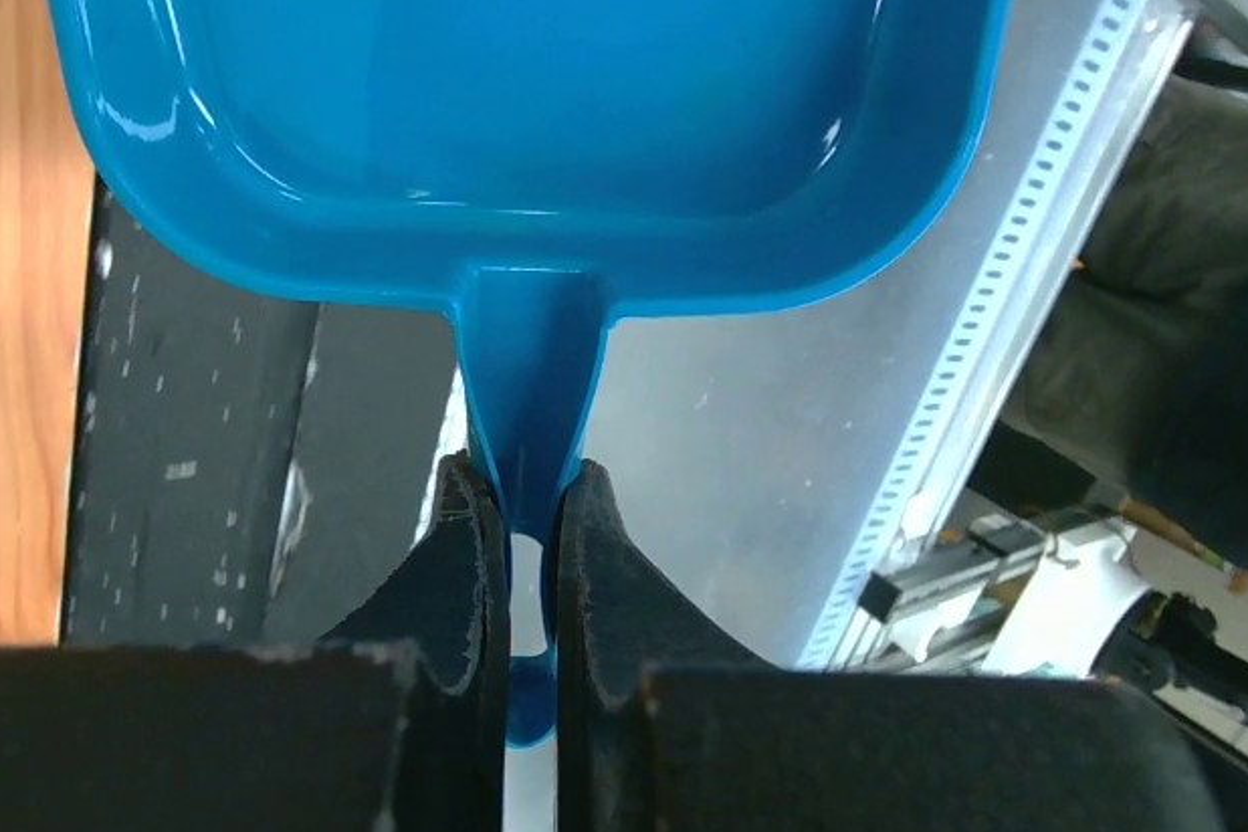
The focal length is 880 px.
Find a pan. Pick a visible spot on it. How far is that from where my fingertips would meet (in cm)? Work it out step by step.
Where the fingertips would meet: pixel (536, 481), depth: about 14.9 cm
Pan: pixel (522, 67), depth: about 12.6 cm
Ahead = object depth - fingertip depth = 12.6 - 14.9 = -2.3 cm
Right of the fingertips: about -0.2 cm
Down from the fingertips: about -6.2 cm
Straight-line distance = sqrt(ahead^2 + right^2 + down^2) = sqrt((-2.3)^2 + (-0.2)^2 + (-6.2)^2) = 6.6 cm
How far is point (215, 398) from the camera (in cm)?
26.2
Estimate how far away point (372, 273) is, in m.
0.12
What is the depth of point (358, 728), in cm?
3.2
